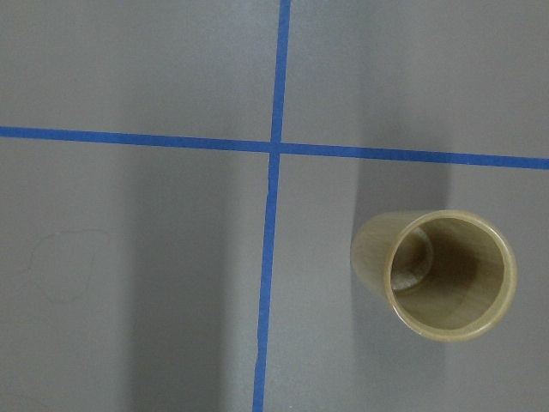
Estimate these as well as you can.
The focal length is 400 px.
[request] what is distance between the surface at (509,205) and the surface at (533,241)
(in cm) Leave out the unit.
[reply] 4.1
[request] Can you tell how far the surface at (429,178) is from the camera? (in cm) Leave out the unit.
[reply] 37.6
[request] Give the depth of the surface at (533,241) relative to the camera. (in cm) Leave out the unit.
[reply] 37.4
[request] Give me the range from the camera to the surface at (509,205). (in cm) Leave out the unit.
[reply] 37.4
[request] distance from camera to the surface at (332,177)? (in cm) Leave out the unit.
[reply] 37.7
[request] Give the 3D distance separating the surface at (332,177) and the surface at (197,306). (in cm) Leave out the unit.
[reply] 17.9
[request] Can you tell how far the surface at (397,166) is from the camera? (in cm) Leave out the unit.
[reply] 37.6
